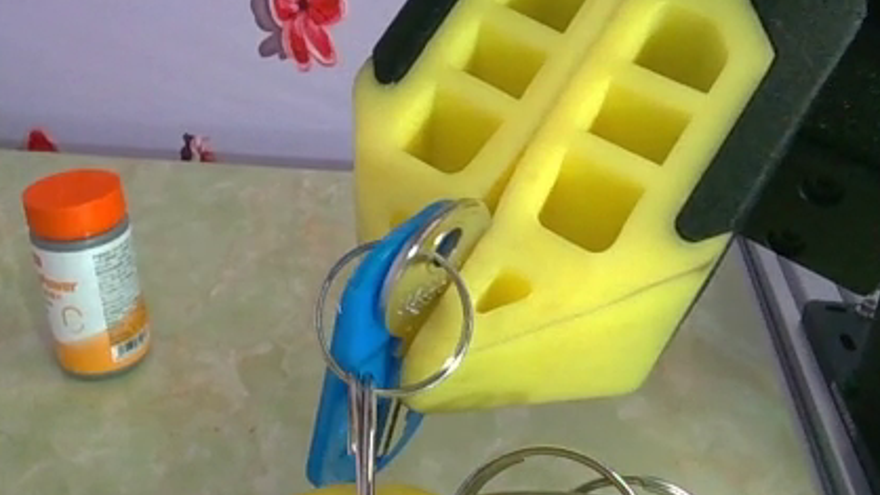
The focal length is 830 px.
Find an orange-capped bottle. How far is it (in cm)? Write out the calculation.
Position in the image: (72, 207)
Edge pixels: (69, 170), (106, 376)
Size in the image = √((106 − 69)² + (376 − 170)²) = 209 px
Actual size ≈ 11.6 cm
Distance = focal length × actual size / size in the image = 830 × 11.6 / 209 = 46.1 cm
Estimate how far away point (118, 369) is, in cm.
46.7
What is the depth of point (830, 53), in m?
0.097
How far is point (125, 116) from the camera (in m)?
0.816
